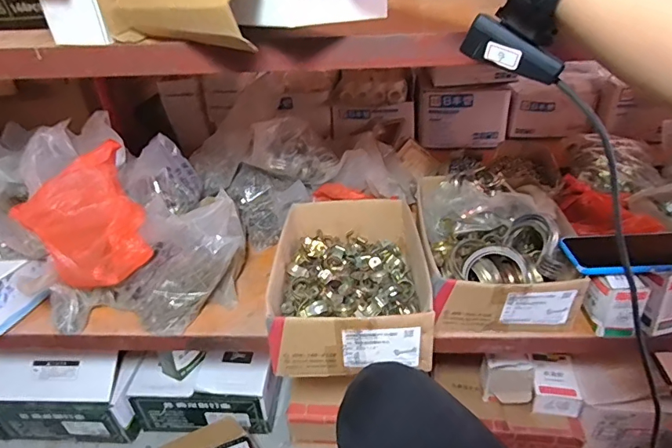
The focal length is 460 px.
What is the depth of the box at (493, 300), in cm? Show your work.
Edge pixels: (432, 280), (589, 280)
Actual size ≈ 24.5 cm
Size in pixels = 589 - 432 = 157 px
Depth = focal length · actual size / size in pixels = 460 · 24.5 / 157 = 71.8 cm
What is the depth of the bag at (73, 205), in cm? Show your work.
Edge pixels: (18, 223), (120, 145)
Actual size ≈ 17.6 cm
Size in pixels = √((120 - 18)² + (223 - 145)²) = 128 px
Depth = focal length · actual size / size in pixels = 460 · 17.6 / 128 = 63.3 cm
